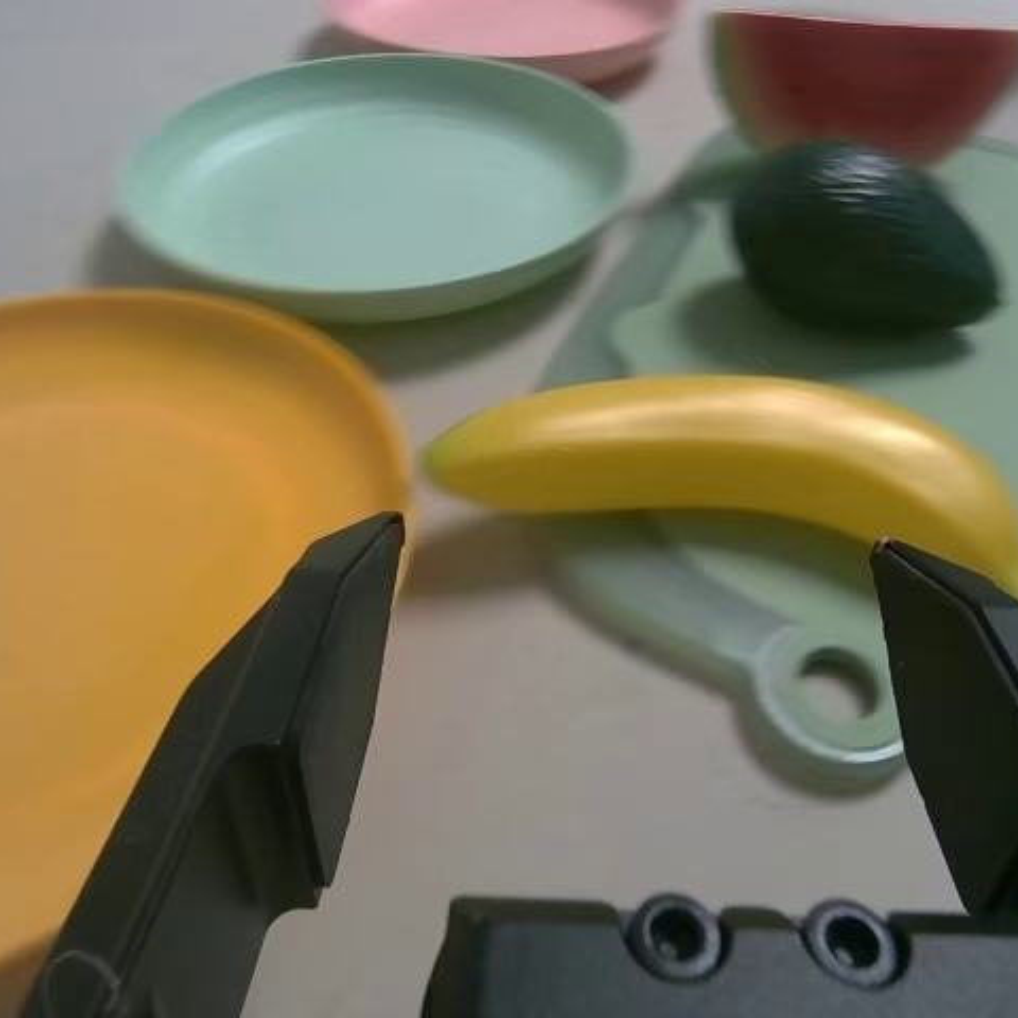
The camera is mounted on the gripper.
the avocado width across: 7.5 cm.
